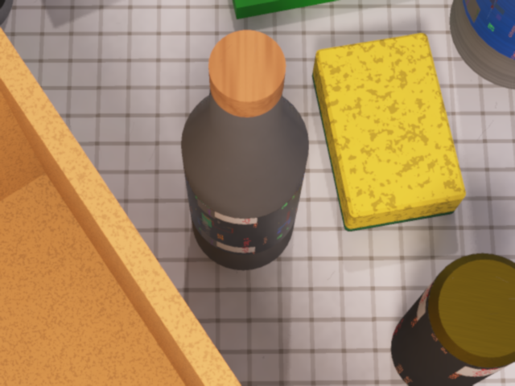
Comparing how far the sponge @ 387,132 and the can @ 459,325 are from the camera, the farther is the sponge.
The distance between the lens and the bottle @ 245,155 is 47.6 cm.
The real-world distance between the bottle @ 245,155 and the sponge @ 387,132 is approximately 17.1 cm.
